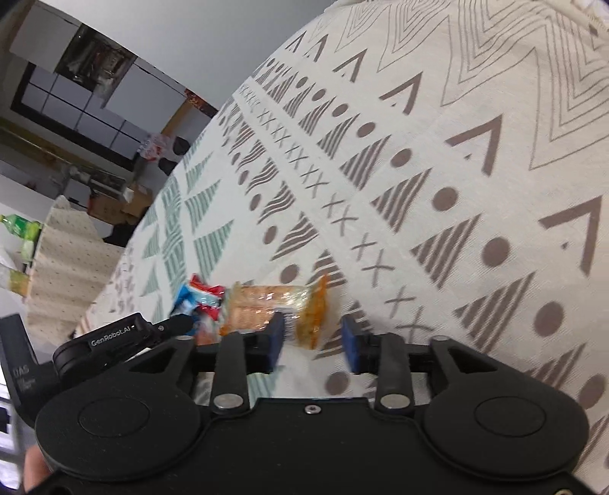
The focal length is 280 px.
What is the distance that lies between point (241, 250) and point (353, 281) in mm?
127

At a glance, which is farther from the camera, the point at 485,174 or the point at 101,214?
the point at 101,214

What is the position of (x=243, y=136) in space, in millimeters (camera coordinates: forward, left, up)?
(332, 86, 144)

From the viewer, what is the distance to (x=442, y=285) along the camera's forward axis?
0.142 metres

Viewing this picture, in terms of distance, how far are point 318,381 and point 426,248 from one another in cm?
10.7

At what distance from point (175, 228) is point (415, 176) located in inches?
13.73

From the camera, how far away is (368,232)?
7.30 inches

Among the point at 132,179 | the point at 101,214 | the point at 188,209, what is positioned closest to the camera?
the point at 188,209

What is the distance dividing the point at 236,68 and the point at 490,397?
1451mm

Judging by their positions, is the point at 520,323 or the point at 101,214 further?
the point at 101,214

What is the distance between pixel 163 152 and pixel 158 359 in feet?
8.257

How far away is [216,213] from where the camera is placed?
1.044 ft

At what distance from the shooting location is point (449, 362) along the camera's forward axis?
7.1 centimetres

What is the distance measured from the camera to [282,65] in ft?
1.119

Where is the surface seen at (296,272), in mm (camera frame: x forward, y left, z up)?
(214, 12, -17)

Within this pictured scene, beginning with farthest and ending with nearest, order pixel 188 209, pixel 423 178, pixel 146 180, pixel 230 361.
pixel 146 180 → pixel 188 209 → pixel 423 178 → pixel 230 361

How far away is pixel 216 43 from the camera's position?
97.5 cm

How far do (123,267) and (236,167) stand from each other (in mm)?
412

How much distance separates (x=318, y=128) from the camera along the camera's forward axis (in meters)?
0.248

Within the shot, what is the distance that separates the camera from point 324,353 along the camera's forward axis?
17.6 centimetres

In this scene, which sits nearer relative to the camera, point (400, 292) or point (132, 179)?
point (400, 292)

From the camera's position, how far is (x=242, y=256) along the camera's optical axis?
0.859 ft

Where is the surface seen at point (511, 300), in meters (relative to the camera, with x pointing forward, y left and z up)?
(0.114, -0.099, -0.024)
